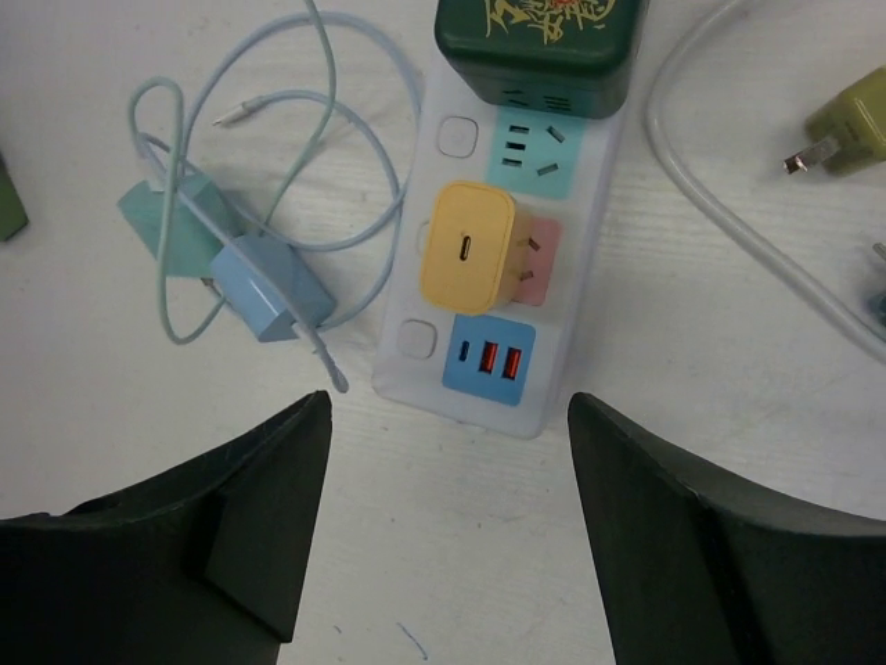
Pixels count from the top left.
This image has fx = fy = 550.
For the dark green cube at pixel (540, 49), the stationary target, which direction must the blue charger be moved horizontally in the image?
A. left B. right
B

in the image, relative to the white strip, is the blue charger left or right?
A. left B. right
A

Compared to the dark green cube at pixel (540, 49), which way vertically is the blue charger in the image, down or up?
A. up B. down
B

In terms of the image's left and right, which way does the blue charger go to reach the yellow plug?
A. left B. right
B

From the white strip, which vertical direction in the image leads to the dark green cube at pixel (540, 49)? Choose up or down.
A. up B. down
A

